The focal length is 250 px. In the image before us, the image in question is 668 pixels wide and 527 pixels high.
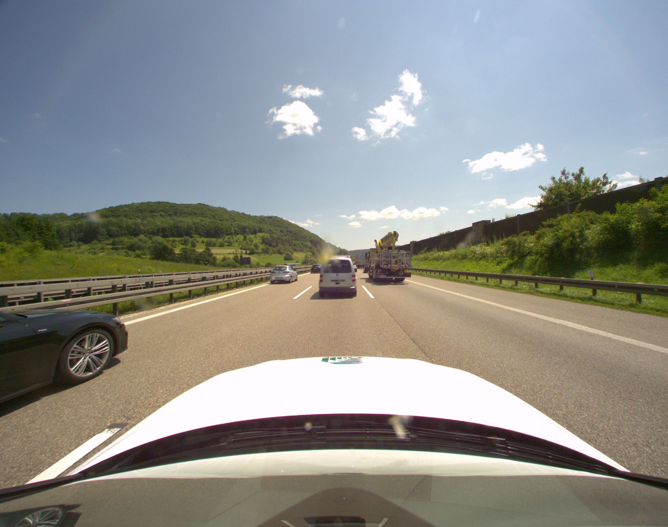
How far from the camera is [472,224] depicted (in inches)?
1195

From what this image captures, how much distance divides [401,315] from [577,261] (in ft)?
43.4

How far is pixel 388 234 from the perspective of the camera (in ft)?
60.1

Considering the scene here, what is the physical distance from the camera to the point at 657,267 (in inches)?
391

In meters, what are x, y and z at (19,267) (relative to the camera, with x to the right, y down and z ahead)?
(-31.21, 0.50, 24.45)

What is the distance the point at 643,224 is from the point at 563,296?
602cm

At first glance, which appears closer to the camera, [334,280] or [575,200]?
[334,280]

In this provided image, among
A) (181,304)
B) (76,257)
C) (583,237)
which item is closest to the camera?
(181,304)

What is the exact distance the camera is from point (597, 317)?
6.35 meters

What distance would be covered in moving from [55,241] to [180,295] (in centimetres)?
6814

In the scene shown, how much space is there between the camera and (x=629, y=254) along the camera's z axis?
11.6m

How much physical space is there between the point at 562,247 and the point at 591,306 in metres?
7.93

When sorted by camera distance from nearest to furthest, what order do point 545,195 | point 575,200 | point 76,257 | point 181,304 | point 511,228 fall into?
point 181,304 < point 575,200 < point 545,195 < point 511,228 < point 76,257

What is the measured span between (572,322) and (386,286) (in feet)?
32.8

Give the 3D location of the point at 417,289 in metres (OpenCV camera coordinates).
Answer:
(4.36, 1.49, 13.88)

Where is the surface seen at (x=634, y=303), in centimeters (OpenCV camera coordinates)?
(880, 123, 743)

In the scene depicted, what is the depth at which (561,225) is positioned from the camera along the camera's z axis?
48.4ft

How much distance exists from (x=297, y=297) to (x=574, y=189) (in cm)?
2344

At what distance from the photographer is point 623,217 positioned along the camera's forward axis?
12233 mm

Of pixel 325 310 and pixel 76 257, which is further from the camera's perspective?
pixel 76 257

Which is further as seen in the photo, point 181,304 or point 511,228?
point 511,228

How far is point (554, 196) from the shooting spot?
21.3m

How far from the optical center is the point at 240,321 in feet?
22.0
